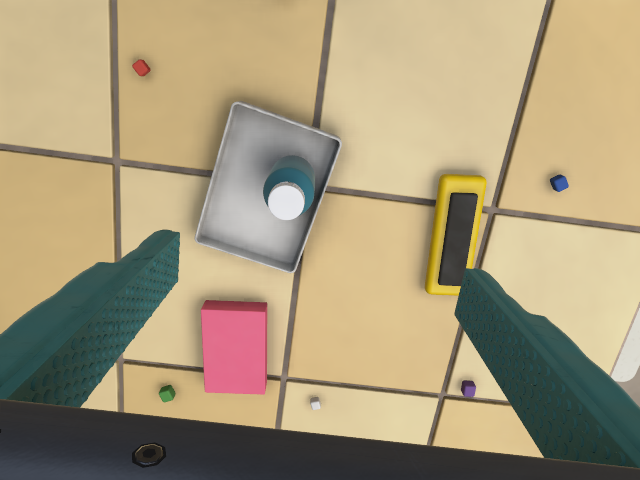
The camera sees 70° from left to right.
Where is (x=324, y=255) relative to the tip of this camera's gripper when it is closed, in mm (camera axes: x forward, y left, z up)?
(427, -6, -6)

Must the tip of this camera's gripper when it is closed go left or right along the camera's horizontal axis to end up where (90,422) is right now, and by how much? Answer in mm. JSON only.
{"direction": "left", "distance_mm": 36}

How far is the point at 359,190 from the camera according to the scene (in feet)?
2.006

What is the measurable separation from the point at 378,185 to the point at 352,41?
0.588 ft

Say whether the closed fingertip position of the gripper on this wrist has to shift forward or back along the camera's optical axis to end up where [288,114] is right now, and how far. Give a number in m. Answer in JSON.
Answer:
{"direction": "forward", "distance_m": 0.362}

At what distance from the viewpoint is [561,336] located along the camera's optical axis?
0.149m

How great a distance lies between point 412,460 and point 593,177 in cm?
64.0

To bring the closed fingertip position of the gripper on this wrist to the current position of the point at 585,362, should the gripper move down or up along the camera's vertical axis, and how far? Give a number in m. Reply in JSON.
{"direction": "down", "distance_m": 0.021}

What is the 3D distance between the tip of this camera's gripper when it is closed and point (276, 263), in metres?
0.416

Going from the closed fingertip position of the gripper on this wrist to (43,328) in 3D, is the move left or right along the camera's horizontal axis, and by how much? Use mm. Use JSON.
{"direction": "left", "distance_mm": 69}

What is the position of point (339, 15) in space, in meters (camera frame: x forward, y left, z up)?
(0.532, -0.023, 0.263)

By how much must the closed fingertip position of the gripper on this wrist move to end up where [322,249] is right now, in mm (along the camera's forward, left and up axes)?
(424, -3, 2)

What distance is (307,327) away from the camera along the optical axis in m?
0.673

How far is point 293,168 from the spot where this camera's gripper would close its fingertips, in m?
0.310

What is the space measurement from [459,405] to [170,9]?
0.690 meters

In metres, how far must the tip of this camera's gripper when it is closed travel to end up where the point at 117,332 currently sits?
0.092

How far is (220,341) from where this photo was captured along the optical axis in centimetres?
64.6

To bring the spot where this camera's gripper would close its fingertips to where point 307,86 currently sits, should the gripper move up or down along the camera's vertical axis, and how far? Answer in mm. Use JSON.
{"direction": "up", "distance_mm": 204}

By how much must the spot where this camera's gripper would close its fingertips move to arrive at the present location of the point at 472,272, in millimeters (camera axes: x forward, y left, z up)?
(-7, -67, 1)

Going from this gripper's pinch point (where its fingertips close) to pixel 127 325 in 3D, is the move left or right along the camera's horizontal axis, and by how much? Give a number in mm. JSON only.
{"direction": "left", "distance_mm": 64}
